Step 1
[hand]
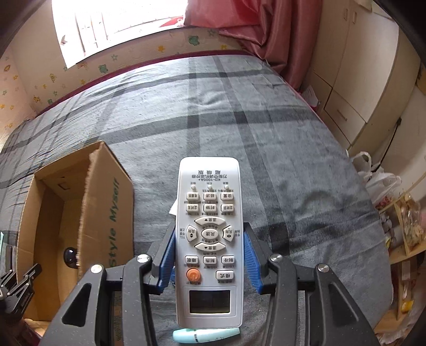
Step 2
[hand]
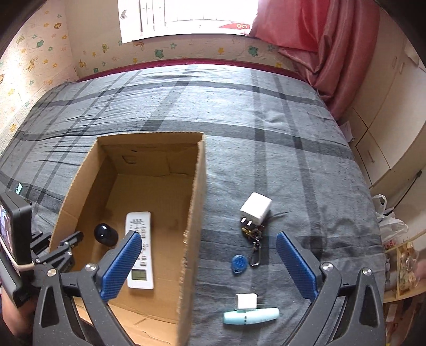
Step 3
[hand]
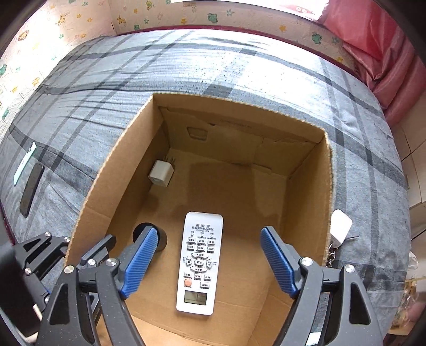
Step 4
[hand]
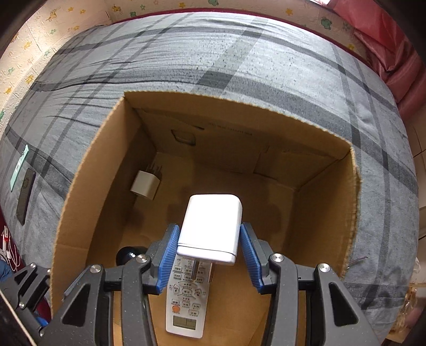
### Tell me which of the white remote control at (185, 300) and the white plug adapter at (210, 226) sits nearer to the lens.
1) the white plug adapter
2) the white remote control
1

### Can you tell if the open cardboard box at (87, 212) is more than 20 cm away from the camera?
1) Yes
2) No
2

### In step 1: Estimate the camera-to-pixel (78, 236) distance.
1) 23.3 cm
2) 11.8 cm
1

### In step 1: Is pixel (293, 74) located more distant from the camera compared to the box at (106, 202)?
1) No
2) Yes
2

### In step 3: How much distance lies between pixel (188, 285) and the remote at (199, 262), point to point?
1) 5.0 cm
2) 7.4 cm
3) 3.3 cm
3

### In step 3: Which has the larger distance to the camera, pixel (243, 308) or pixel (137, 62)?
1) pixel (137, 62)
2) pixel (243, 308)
1

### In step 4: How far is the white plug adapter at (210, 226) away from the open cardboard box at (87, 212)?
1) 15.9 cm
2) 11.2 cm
2

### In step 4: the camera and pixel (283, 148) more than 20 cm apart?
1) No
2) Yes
1

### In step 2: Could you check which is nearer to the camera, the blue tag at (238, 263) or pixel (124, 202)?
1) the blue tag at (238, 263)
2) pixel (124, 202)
1

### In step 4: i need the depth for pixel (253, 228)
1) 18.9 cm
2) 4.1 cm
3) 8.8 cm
1

